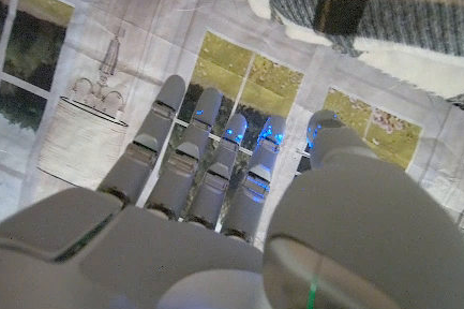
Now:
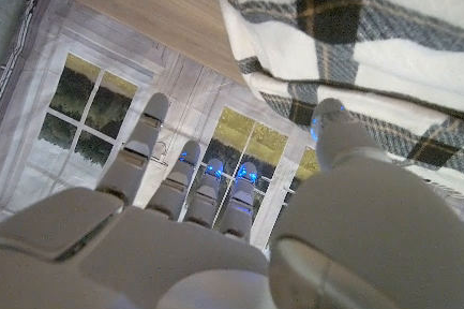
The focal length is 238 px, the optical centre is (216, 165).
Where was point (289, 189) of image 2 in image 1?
[305, 152]
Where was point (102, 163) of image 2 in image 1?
[35, 128]
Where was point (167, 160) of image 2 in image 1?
[126, 118]
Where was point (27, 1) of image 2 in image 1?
out of view
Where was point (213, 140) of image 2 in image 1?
[193, 85]
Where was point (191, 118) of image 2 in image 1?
[157, 53]
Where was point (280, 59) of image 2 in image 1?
out of view
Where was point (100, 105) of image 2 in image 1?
[20, 41]
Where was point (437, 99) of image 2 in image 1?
out of view
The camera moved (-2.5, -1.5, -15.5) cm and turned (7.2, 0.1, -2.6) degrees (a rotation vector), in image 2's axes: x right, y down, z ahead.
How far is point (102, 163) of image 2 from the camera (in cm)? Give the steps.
In image 1: (35, 128)
Lens distortion: small
Corrected for the turn = (35, 128) rotated by (-7.2, -0.1, 2.6) degrees = (38, 150)
Shift in x = 38 − 102 = -64 px
Pixels from centre = 38 − 216 = -178 px
Depth = (focal length × move right − pixels from centre × move ahead) / shift = (238 × (-2.5) − (-178) × (-15.5)) / (-64) = (-595 − 2759) / (-64) = -3354 / (-64) = 52.4 cm
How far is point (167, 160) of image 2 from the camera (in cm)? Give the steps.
In image 1: (126, 118)
Lens distortion: small
Corrected for the turn = (126, 118) rotated by (-7.2, -0.1, 2.6) degrees = (129, 145)
Shift in x = 129 − 167 = -38 px
Pixels from centre = 129 − 216 = -87 px
Depth = (focal length × move right − pixels from centre × move ahead) / shift = (238 × (-2.5) − (-87) × (-15.5)) / (-38) = (-595 − 1348.5) / (-38) = -1943.5 / (-38) = 51.1 cm
